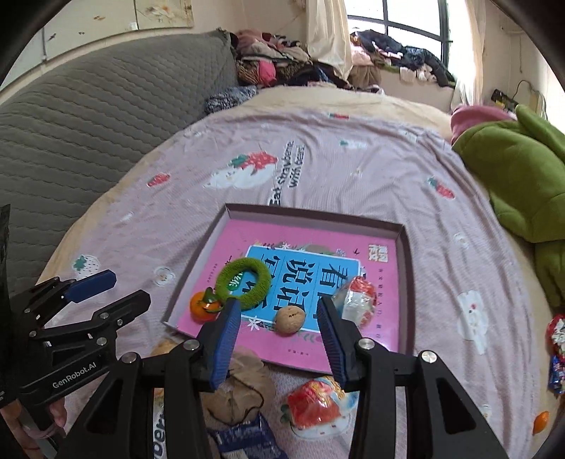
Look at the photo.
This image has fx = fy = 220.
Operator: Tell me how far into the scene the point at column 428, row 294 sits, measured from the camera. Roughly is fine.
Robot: Somewhere near 249 mm.
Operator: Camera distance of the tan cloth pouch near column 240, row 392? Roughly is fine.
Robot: I'd estimate 179 mm.
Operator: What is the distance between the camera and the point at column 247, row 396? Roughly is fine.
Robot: It's about 177 mm away.
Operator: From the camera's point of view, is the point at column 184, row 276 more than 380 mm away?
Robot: no
